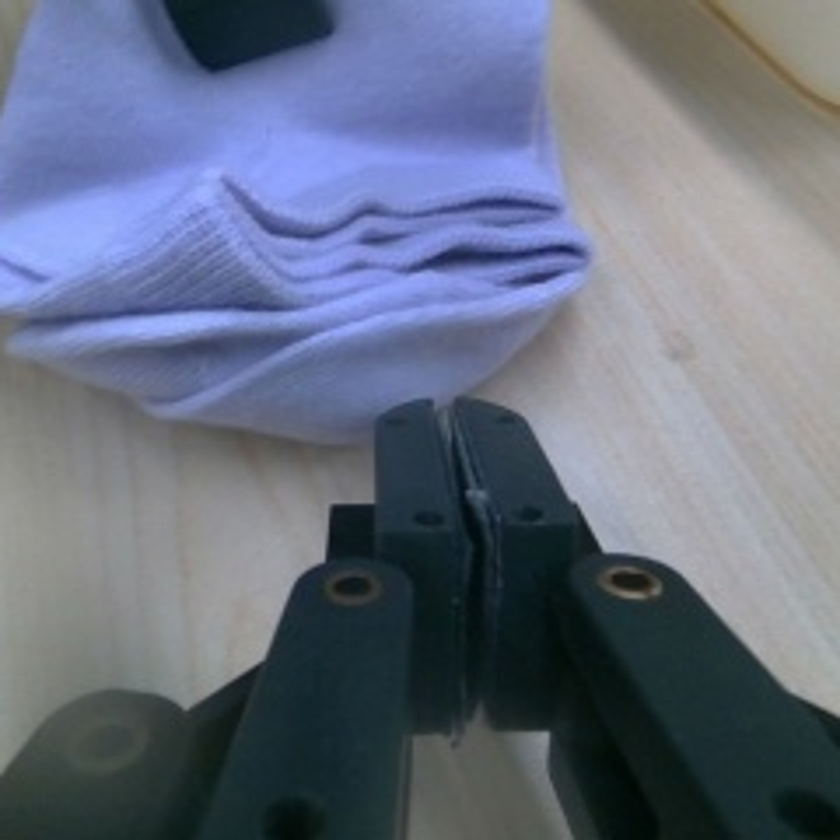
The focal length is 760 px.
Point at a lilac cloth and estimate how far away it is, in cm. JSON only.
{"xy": [271, 243], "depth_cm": 10.6}
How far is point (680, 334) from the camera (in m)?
0.129
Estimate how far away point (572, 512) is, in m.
0.073
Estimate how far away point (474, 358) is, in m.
0.100
